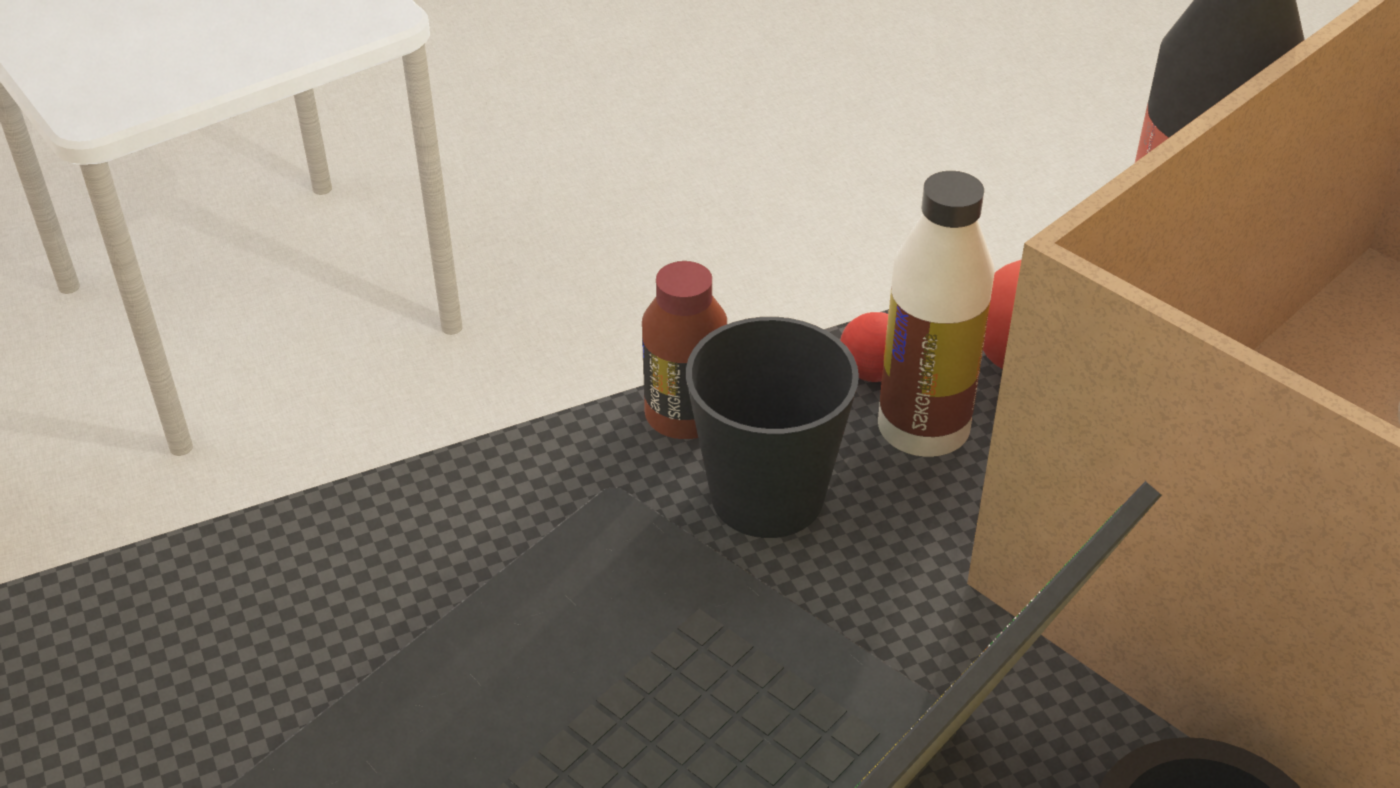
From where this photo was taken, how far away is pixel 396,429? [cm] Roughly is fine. 206 centimetres.
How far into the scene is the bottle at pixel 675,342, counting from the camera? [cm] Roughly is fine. 87 centimetres.
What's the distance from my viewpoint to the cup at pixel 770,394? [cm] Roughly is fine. 88 centimetres.
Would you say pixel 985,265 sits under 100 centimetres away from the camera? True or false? True.
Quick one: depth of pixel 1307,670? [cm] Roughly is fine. 70 centimetres.
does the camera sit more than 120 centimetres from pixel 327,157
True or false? True.
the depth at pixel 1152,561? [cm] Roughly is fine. 73 centimetres.
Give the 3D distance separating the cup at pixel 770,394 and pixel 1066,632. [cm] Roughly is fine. 20 centimetres.
